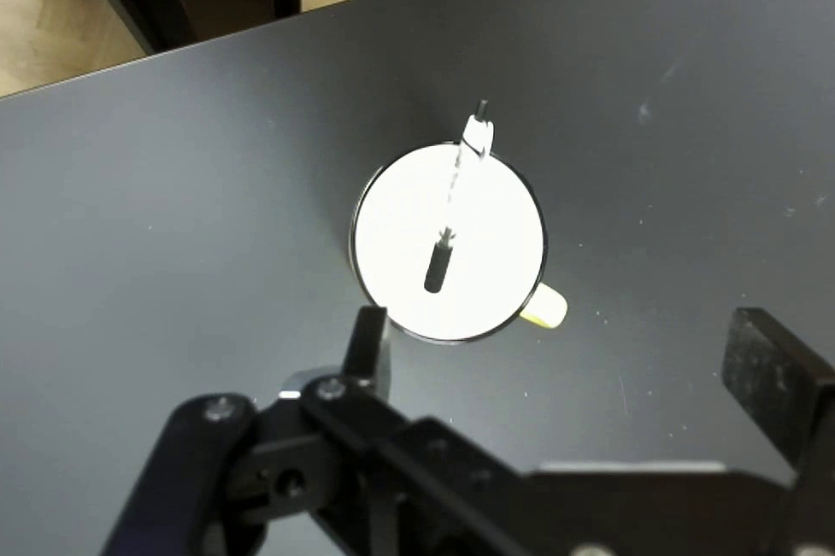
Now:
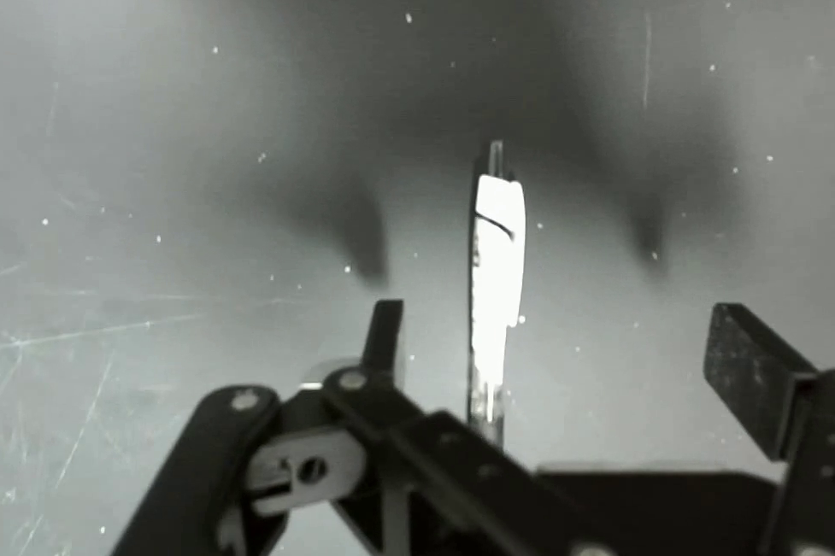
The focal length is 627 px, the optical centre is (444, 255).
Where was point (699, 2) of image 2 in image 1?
[642, 362]
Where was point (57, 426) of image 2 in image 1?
out of view
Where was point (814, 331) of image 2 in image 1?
hidden
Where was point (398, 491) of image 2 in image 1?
on the gripper
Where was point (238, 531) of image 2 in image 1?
on the gripper
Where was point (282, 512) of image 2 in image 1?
on the gripper
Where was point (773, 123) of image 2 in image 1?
[687, 406]
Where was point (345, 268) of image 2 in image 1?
hidden
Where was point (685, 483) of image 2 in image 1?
on the gripper
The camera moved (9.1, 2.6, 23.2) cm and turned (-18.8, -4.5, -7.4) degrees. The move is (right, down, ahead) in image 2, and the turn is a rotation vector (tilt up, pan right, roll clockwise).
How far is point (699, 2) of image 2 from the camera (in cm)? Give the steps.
In image 1: (642, 362)
Lens distortion: small
Corrected for the turn = (642, 362) rotated by (18.8, 4.5, 7.4) degrees = (693, 184)
Shift in y = 184 - 2 = 182 px
Pixels from centre = 184 - 255 = -71 px
Depth = (focal length * move down - pixels from centre * move ahead) / shift = (627 * 2.6 - (-71) * 23.2) / 182 = (1630.2 - (-1647.2)) / 182 = 3277.4 / 182 = 18.0 cm
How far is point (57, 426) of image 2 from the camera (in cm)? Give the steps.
In image 1: out of view, so can't triangulate
Estimated depth: about 19.6 cm
